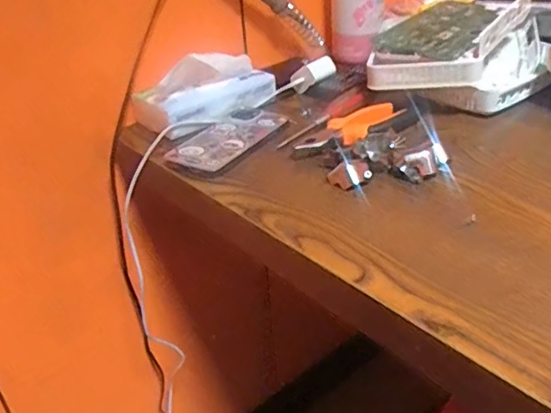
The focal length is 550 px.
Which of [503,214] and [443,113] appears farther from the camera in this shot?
[443,113]

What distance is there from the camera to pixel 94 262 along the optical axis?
0.697 metres

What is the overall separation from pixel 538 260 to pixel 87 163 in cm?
42.2

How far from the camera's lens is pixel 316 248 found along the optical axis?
40.9 cm

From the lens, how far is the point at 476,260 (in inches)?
15.43

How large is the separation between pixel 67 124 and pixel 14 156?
0.051 metres

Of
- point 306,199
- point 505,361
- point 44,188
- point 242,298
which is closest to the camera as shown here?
point 505,361

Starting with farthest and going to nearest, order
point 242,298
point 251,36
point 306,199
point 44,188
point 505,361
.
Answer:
point 242,298 > point 251,36 > point 44,188 > point 306,199 > point 505,361

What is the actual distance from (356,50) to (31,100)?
431 millimetres

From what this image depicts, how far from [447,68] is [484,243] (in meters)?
0.211

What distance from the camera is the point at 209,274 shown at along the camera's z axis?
84.6cm

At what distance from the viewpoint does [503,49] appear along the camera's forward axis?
2.095 ft

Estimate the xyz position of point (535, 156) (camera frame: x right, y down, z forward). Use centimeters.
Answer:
(24.2, -4.7, 51.8)

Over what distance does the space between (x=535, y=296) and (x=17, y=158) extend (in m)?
0.414

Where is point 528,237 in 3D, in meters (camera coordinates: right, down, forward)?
(0.187, 0.023, 0.410)

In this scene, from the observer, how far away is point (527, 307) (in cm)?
35.3

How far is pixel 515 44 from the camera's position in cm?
64.5

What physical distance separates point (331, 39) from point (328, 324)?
54.2 cm

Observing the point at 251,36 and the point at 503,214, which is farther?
the point at 251,36

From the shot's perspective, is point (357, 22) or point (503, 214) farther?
point (357, 22)

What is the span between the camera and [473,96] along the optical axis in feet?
1.840

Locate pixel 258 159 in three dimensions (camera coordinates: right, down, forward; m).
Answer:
(-0.017, -0.046, 0.536)

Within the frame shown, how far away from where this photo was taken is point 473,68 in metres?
0.544
